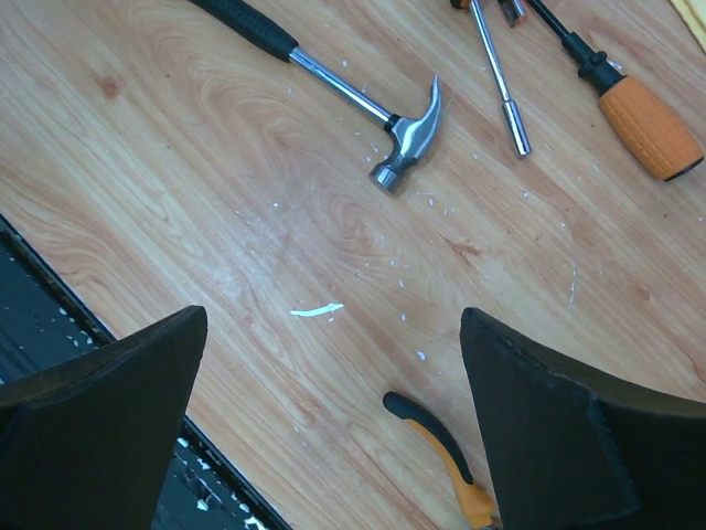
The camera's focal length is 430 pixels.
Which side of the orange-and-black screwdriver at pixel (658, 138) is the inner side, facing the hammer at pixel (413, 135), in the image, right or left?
left
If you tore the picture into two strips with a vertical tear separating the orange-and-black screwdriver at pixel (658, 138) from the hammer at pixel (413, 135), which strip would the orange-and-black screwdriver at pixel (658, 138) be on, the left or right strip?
right
